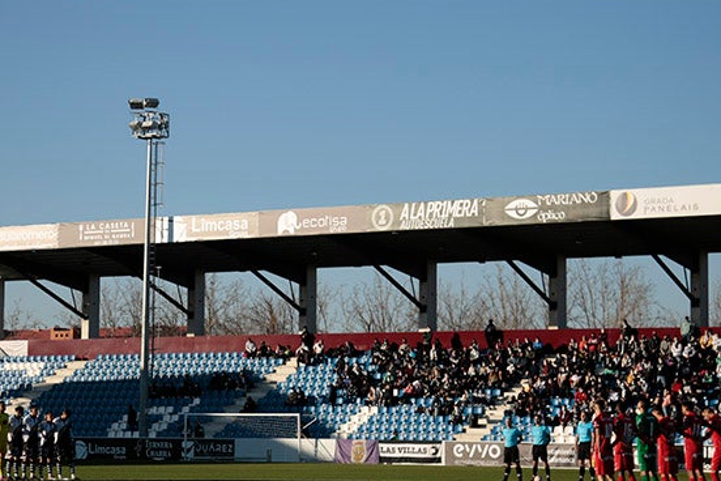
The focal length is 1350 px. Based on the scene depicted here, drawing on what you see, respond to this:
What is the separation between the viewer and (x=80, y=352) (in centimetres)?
6386

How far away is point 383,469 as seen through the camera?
41.6 metres

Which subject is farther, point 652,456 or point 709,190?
point 709,190

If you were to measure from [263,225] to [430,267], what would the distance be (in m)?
8.39

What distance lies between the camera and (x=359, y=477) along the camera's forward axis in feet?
117

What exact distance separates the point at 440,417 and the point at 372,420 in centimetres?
278

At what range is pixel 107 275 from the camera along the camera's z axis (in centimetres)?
6720

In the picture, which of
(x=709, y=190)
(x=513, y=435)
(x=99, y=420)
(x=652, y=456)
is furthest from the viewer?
(x=99, y=420)

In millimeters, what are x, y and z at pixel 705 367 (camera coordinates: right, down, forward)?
(12092, 4458, 47194)

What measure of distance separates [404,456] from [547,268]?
14715mm

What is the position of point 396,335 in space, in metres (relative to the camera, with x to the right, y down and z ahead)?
(1.55, 4.09, 58.29)

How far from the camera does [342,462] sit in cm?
4728

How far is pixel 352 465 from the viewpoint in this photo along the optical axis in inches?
1757

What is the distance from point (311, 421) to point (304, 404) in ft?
5.81

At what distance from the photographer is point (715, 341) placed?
4797 centimetres

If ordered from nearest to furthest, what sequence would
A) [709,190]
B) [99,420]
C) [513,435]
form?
[513,435]
[709,190]
[99,420]

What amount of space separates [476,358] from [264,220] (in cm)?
1051

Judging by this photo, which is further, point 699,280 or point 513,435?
point 699,280

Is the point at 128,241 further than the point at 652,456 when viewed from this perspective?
Yes

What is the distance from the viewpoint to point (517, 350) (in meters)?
53.1

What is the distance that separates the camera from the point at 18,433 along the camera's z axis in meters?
33.9

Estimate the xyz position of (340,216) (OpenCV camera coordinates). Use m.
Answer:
(-0.82, -0.98, 54.40)

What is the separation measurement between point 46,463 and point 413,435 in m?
16.0
